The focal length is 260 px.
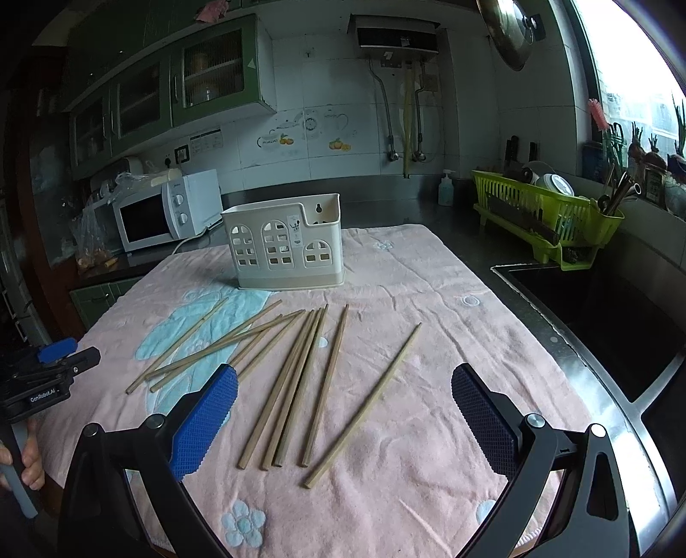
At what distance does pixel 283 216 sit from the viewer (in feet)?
1.246

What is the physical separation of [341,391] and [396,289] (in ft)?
0.684

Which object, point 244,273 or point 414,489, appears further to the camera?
point 244,273

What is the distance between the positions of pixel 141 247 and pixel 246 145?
26.34 inches

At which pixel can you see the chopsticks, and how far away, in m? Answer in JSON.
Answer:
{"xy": [296, 386], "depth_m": 0.260}

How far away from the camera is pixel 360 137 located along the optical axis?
1066 millimetres

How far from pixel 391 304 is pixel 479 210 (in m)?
0.603

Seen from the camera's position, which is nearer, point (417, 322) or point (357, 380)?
point (357, 380)

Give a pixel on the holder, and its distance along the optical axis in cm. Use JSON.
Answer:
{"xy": [285, 245], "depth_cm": 40.4}

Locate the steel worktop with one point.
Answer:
(385, 202)

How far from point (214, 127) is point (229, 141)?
0.382 feet

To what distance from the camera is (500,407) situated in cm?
7.1

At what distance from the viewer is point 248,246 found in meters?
0.412

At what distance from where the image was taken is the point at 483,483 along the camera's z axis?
0.472 ft

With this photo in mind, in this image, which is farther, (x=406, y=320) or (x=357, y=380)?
(x=406, y=320)

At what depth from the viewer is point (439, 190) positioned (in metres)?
1.035

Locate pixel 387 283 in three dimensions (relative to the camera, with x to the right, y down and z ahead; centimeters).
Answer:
(7.4, -1.4, 43.0)

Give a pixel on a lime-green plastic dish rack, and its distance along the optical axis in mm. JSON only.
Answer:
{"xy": [544, 219], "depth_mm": 461}

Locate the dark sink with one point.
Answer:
(600, 309)

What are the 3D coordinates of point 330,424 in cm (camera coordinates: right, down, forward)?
(-1.0, 11.9, 21.8)

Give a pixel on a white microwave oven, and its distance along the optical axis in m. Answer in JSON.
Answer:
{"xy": [165, 213], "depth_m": 0.810}

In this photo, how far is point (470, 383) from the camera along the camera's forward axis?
0.090 m

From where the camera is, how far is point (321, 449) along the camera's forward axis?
0.196 metres
